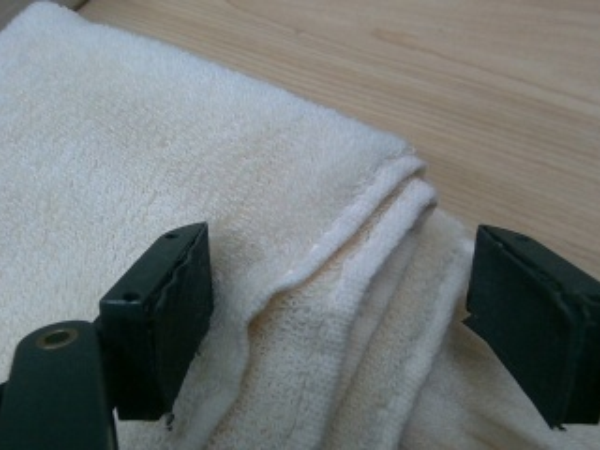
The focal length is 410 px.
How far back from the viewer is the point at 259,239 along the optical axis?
8.9cm

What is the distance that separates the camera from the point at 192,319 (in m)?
0.072

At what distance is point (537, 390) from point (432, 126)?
10.4 cm

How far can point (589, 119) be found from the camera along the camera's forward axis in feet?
0.463

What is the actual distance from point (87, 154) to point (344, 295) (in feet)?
0.251

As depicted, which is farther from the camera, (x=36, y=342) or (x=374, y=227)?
(x=374, y=227)

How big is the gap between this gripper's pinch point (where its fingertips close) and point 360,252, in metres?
0.027

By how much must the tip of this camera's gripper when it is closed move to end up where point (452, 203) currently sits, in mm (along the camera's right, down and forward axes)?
(41, -14, 23)

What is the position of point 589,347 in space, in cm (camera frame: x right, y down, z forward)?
(4.6, 1.9, 6.3)

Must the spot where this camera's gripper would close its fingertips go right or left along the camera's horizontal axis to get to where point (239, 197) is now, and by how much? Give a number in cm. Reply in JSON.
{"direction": "left", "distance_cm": 2.4}

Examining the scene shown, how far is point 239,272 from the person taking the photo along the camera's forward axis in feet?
0.256

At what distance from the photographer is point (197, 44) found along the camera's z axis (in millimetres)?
206

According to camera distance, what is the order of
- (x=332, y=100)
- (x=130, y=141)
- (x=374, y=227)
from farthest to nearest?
(x=332, y=100), (x=130, y=141), (x=374, y=227)

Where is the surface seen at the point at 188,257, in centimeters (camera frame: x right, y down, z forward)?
(-2.0, 0.6, 7.2)

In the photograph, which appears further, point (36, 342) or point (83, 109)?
point (83, 109)

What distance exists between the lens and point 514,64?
160 mm

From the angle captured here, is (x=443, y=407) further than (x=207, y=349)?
Yes

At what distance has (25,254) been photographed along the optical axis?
10.0cm

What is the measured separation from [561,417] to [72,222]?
11.1 centimetres

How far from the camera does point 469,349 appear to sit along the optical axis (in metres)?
0.112

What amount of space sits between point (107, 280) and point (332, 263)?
46 millimetres

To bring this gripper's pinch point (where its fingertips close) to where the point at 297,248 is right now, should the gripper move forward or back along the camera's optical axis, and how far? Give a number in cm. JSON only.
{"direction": "back", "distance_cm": 2.4}

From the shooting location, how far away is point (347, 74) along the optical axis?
0.174 m

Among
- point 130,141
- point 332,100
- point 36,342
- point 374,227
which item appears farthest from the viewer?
point 332,100

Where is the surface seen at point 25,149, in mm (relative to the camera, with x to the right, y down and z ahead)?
(-73, -20, 108)

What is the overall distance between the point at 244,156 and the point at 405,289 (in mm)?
51
